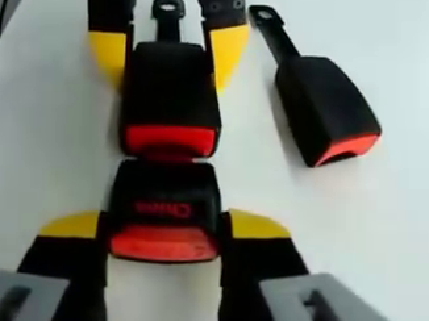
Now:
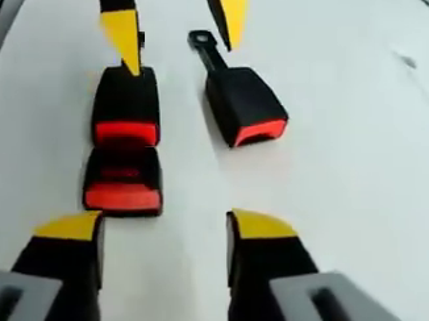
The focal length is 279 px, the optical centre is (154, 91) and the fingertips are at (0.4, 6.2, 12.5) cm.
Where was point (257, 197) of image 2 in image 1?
[340, 229]
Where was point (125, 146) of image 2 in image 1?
[169, 158]
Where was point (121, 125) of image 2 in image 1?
[162, 130]
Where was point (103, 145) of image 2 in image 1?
[137, 154]
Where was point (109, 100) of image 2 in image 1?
[142, 95]
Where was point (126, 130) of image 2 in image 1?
[169, 137]
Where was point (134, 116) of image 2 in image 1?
[180, 117]
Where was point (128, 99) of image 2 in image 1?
[170, 92]
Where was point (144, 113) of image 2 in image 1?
[192, 113]
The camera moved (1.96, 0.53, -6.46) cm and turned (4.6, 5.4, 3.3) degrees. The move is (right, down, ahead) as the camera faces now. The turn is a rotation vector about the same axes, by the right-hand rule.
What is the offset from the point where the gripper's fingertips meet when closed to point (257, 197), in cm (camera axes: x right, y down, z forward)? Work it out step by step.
In image 1: (340, 229)
Lens distortion: too large to triangulate
Depth ≈ 18.4 cm
Right of the camera ≈ 7.6 cm
Down from the camera ≈ 7.8 cm
From the fingertips = (right, down, depth) - fingertips = (7.6, 7.8, 18.4) - (0.4, 6.2, 12.5) = (7.2, 1.6, 5.9) cm
Is that point where the fingertips would close? no
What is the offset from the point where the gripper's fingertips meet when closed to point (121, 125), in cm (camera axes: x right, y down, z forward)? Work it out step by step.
In image 1: (162, 130)
Lens distortion: small
Corrected for the turn = (162, 130) rotated by (-4.6, -5.4, -3.3) degrees = (139, 153)
Parallax in y = 153 - 125 = 28 px
Pixels from centre = 153 - 91 = 62 px
Depth = (focal length × move down - pixels from centre × move ahead) / parallax = (279 × 0.53 - 62 × (-6.46)) / 28 = (147.87 - (-400.52)) / 28 = 548.39 / 28 = 19.6 cm
Right of the camera = (x - centre x) × depth / focal length = (121 - 154) × 19.6 / 279 = -2.3 cm
Down from the camera = (y - centre y) × depth / focal length = (125 - 91) × 19.6 / 279 = 2.4 cm
From the fingertips = (right, down, depth) - fingertips = (-2.3, 2.4, 19.6) - (0.4, 6.2, 12.5) = (-2.7, -3.8, 7.1) cm
Is that point where the fingertips would close? no
